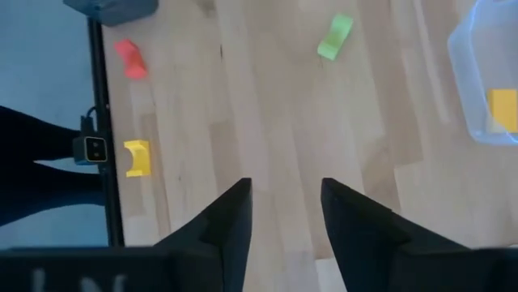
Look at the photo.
Which way the light green block at pixel column 329, row 45 moves to reach the yellow block at pixel column 503, row 97, left or right in the image: right.
The answer for where the light green block at pixel column 329, row 45 is vertically in the image relative to the yellow block at pixel column 503, row 97 is up.
